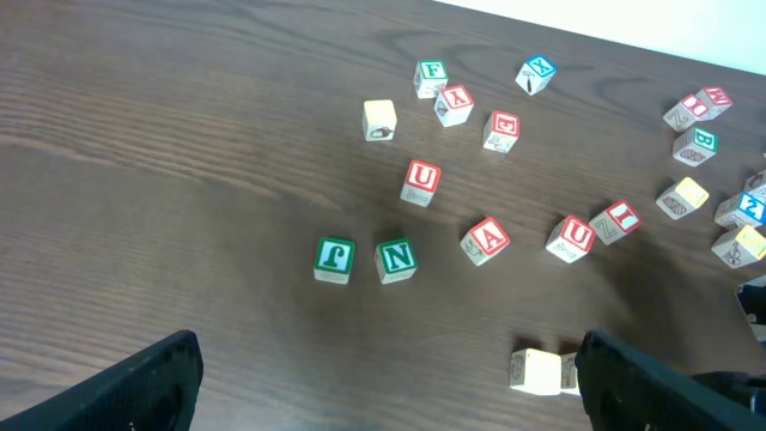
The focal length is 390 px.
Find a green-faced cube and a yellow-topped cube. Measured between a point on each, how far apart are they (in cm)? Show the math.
Green-faced cube: pixel (333, 262), depth ≈ 32.6 cm
Yellow-topped cube: pixel (378, 119), depth ≈ 40.0 cm
Offset in the image plane ≈ 14.3 cm
Depth offset = 40.0 − 32.6 = 7.4 cm
Distance = √(offset in the image plane² + depth offset²) = √(14.3² + 7.4²) = 16.1 cm
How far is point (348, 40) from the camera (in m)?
0.48
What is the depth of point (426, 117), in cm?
44.6
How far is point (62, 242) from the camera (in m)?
0.33
